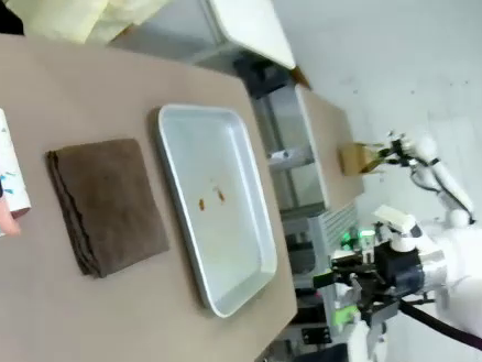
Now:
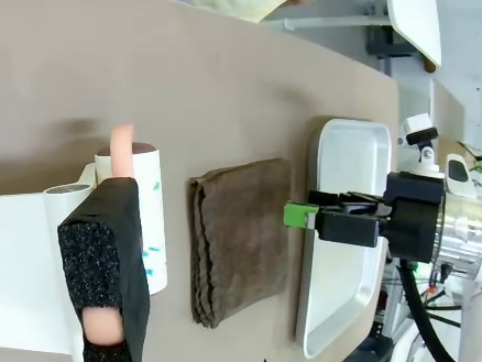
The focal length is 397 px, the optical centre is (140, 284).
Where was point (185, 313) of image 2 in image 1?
[71, 264]
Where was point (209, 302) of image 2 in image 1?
[89, 250]
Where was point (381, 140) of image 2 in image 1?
[233, 124]
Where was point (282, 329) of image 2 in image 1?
[184, 290]
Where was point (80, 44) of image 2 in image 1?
out of view
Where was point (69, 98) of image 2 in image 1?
out of view
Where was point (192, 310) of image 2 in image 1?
[77, 262]
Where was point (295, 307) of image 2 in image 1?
[191, 272]
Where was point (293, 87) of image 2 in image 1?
[126, 86]
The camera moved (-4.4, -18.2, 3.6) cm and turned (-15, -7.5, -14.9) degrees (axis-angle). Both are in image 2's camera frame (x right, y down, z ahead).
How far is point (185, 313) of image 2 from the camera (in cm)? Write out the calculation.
Match in image 1: (71, 264)
Lens distortion: small
Without the rotation = (71, 264) rotated by (15, 7.5, 14.9) degrees = (143, 147)
Parallax in y = 147 - 313 = -166 px
Pixels from centre = 147 - 284 = -137 px
Depth = (focal length * move down - pixels from centre * move ahead) / parallax = (397 * (-18.2) - (-137) * 3.6) / (-166) = (-7225.4 - (-493.2)) / (-166) = -6732.2 / (-166) = 40.6 cm
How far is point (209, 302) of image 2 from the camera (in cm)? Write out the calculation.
Match in image 1: (89, 250)
Lens distortion: small
Without the rotation = (89, 250) rotated by (15, 7.5, 14.9) degrees = (164, 136)
Parallax in y = 136 - 302 = -166 px
Pixels from centre = 136 - 284 = -148 px
Depth = (focal length * move down - pixels from centre * move ahead) / parallax = (397 * (-18.2) - (-148) * 3.6) / (-166) = (-7225.4 - (-532.8)) / (-166) = -6692.6 / (-166) = 40.3 cm
